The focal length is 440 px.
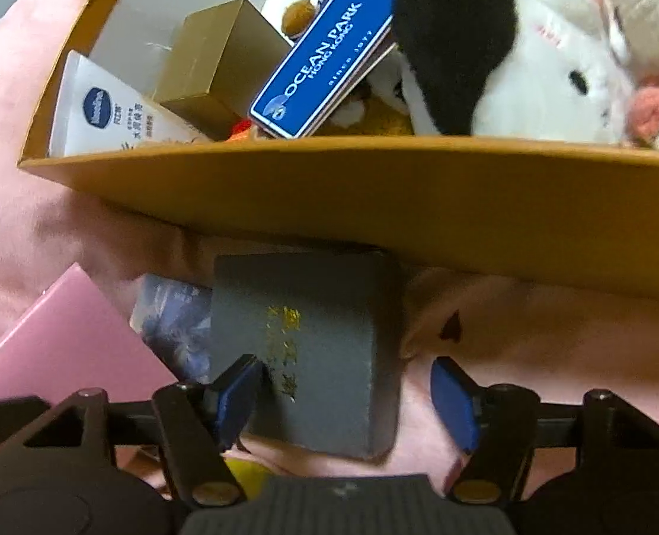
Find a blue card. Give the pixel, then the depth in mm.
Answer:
(326, 62), 128 mm

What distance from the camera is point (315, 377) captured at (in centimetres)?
15.6

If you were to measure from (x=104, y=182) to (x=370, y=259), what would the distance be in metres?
0.10

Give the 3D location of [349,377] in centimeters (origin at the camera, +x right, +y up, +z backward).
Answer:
(0.7, -3.8, -15.2)

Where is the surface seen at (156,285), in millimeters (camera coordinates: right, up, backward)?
(-87, -9, -212)

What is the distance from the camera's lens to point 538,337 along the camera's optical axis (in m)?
0.15

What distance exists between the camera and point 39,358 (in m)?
0.14

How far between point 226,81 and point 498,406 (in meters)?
0.17

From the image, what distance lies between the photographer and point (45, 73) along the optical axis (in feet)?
0.60

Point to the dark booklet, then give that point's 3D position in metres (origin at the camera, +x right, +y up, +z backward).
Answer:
(314, 352), at (-0.005, -0.031, -0.157)

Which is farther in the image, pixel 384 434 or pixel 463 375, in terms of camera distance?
pixel 384 434

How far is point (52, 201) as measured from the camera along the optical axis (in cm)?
18.3

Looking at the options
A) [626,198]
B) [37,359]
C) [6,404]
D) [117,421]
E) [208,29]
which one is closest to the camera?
[626,198]

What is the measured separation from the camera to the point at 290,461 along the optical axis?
18.6 centimetres

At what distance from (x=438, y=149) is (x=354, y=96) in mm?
84

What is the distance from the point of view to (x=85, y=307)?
149 mm

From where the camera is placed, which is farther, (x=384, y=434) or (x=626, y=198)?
(x=384, y=434)

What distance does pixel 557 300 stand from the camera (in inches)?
6.01
